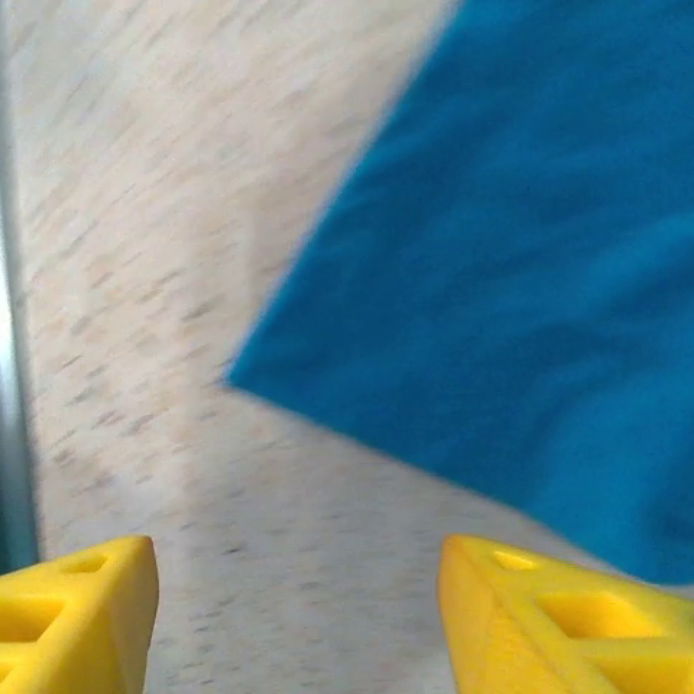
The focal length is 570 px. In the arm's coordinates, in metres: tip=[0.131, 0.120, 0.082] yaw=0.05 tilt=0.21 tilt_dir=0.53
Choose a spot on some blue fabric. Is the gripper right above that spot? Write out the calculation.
Blue fabric: at (512, 304)
Where the gripper would land: (246, 386)
Error right in the picture ~ 0.077 m
Error up in the picture ~ 0.019 m
Picture right, in the arm's axes = (cos(yaw), sin(yaw)) = (cos(0.05), sin(0.05)) = (0.999, 0.050)
Picture up, in the arm's axes = (-sin(yaw), cos(yaw)) = (-0.050, 0.999)
Move = error right * picture right + error up * picture up = 0.077 * (0.999, 0.050) + 0.019 * (-0.050, 0.999) = (0.076, 0.023) m
New position = tip + move = (0.131, 0.120) + (0.076, 0.023) = (0.207, 0.143) m
Length of the move = sqrt(0.076**2 + 0.023**2) = 0.079 m
Lined up (within 0.02 m)? 0.079 >= 0.02, so no
